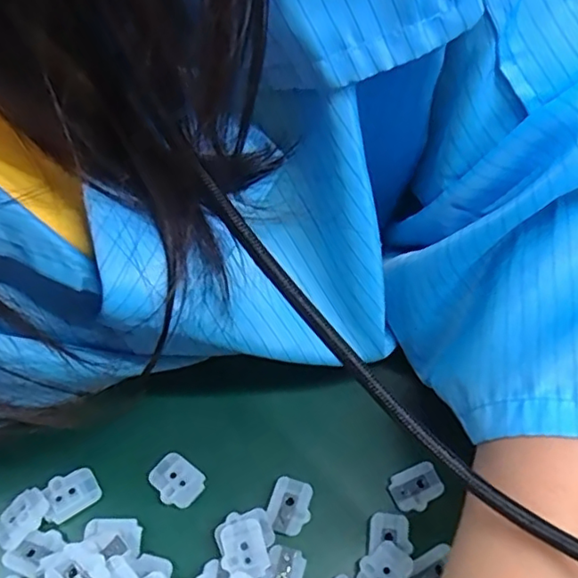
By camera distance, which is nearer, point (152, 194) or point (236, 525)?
point (152, 194)

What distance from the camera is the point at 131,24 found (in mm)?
159

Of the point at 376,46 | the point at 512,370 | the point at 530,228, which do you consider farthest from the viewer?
the point at 530,228

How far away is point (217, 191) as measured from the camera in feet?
0.567

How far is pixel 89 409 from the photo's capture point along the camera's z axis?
25.5 centimetres

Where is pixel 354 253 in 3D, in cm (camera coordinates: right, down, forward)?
(2.4, -1.2, 20.6)

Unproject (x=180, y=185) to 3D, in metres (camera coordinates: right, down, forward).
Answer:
(-0.031, -0.030, 0.178)

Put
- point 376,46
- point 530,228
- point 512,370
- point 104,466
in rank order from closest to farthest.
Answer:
1. point 376,46
2. point 512,370
3. point 530,228
4. point 104,466

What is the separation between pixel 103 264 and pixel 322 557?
0.141 metres

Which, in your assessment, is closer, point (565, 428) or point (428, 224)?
point (565, 428)

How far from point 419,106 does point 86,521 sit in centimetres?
20.0

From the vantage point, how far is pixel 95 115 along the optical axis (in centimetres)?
17.7

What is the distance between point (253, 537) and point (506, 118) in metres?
0.179

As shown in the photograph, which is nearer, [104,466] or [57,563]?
[57,563]

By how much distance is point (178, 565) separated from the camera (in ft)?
0.728

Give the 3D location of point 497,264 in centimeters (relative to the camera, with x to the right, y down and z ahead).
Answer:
(7.9, -0.9, 21.4)

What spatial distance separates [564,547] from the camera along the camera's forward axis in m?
0.138

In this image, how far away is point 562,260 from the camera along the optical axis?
193 mm

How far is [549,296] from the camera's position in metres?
0.190

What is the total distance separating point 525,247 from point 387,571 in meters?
0.134

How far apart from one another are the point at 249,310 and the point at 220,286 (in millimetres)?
18

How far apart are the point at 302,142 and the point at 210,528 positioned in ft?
0.503

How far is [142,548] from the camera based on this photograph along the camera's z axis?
0.225m
